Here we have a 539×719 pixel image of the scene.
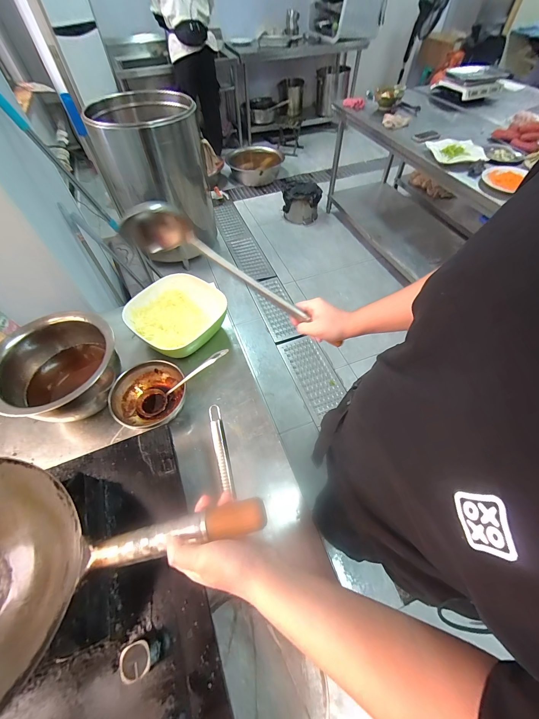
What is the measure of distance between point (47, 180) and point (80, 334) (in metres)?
0.82

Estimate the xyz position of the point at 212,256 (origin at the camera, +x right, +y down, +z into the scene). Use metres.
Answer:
(-0.098, -0.178, 0.491)

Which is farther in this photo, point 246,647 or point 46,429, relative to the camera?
point 46,429

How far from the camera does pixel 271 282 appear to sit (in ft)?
7.42

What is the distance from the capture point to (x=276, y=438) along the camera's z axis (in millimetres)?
679

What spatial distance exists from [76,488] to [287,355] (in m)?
1.45

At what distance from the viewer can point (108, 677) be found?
1.284ft

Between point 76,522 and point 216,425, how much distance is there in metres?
0.25

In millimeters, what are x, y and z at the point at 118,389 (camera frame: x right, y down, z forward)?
(-359, 72, 675)

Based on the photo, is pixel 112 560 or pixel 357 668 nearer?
pixel 357 668

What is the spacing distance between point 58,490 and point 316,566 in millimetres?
430

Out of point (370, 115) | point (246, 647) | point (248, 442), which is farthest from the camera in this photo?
point (370, 115)

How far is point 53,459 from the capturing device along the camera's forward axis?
2.136 ft

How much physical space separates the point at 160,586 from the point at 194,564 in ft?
0.76

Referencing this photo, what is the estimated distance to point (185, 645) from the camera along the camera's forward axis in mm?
405

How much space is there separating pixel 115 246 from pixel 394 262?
1.99 m

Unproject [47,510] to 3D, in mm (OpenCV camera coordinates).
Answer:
(-324, 221, 415)

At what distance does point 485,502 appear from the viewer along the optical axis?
0.532 ft

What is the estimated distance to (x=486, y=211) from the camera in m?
1.69

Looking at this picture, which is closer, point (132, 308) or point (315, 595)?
point (315, 595)

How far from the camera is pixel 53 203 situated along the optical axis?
45.32 inches

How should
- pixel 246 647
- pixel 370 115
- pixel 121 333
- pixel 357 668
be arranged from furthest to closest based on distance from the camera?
pixel 370 115, pixel 121 333, pixel 246 647, pixel 357 668

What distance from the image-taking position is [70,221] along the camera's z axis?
1182 millimetres
